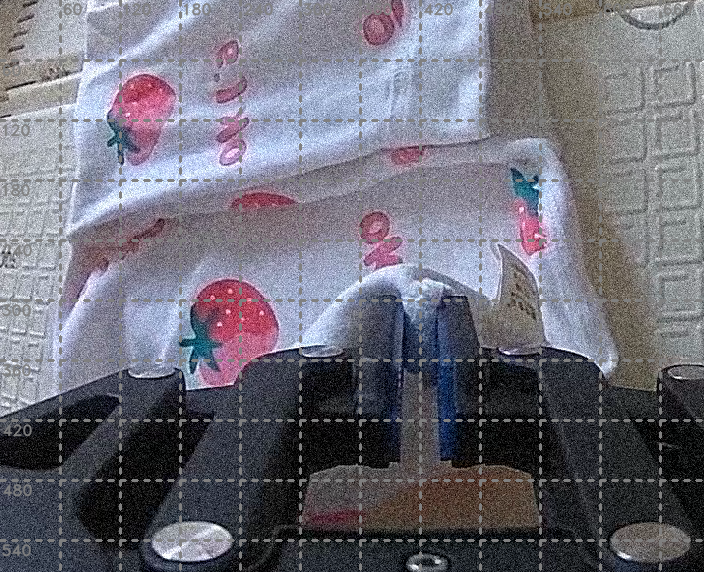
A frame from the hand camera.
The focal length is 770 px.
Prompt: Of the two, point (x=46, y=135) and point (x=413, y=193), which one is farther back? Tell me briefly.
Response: Between point (x=46, y=135) and point (x=413, y=193), the object deeper in the scene is point (x=46, y=135).

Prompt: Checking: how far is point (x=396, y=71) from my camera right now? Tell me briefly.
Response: The estimated depth of point (x=396, y=71) from the camera is 0.260m.

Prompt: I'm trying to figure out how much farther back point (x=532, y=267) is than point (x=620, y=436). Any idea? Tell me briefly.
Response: The depth of point (x=532, y=267) exceeds that of point (x=620, y=436) by 0.165m.

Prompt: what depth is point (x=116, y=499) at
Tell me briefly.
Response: Seen from the camera, point (x=116, y=499) lies at a depth of 0.071m.

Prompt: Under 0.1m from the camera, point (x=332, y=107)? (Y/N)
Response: N

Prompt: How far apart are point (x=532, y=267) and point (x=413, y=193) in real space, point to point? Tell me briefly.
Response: Straight-line distance, point (x=532, y=267) to point (x=413, y=193): 0.052m.

